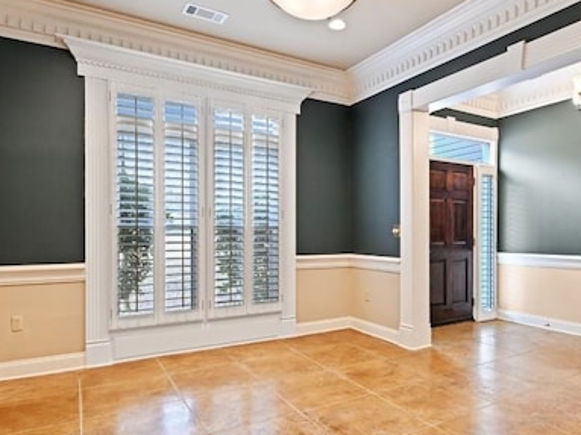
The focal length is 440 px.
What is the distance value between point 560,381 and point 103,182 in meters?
4.23

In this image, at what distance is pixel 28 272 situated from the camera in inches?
155

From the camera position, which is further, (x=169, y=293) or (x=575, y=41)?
(x=169, y=293)

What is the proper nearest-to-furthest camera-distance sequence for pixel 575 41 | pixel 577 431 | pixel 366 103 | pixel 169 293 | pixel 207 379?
pixel 577 431
pixel 575 41
pixel 207 379
pixel 169 293
pixel 366 103

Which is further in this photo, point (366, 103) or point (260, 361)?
point (366, 103)

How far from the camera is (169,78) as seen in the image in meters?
4.45

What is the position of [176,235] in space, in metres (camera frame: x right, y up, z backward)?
(-1.07, -0.18, -4.41)

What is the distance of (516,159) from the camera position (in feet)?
18.3

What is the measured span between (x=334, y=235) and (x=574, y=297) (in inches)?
115

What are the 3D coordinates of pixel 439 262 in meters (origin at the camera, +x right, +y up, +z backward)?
(1.89, -0.58, -5.32)

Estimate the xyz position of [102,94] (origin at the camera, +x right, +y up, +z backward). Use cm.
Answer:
(-164, 108, -421)

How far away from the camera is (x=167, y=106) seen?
4.45 m

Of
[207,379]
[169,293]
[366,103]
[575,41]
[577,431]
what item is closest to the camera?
[577,431]

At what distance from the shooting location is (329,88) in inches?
209

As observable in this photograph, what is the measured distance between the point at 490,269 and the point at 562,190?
4.50 ft

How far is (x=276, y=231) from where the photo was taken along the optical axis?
16.2 ft

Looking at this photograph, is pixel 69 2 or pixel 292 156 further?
pixel 292 156

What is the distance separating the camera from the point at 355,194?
17.6 feet

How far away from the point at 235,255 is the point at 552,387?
3.17m

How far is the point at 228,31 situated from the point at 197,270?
91.7 inches

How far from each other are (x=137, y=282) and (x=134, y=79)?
1874 mm

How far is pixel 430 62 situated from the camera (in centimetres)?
417

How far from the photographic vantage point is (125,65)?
428 centimetres
